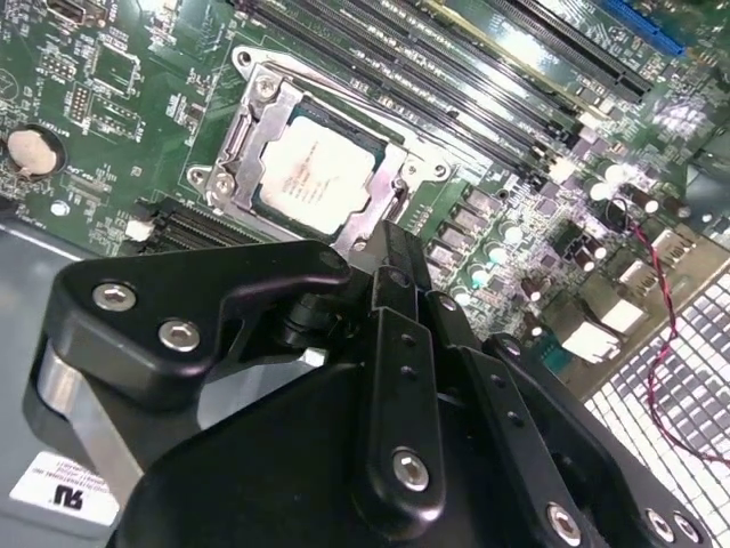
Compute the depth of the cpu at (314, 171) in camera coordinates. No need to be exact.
20 cm
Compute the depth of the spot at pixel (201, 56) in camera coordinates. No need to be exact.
18 cm
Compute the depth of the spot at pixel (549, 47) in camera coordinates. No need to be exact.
18 cm
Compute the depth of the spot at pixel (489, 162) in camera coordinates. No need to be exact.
20 cm
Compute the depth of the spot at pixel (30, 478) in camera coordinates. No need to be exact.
14 cm
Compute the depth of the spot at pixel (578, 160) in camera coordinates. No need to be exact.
20 cm
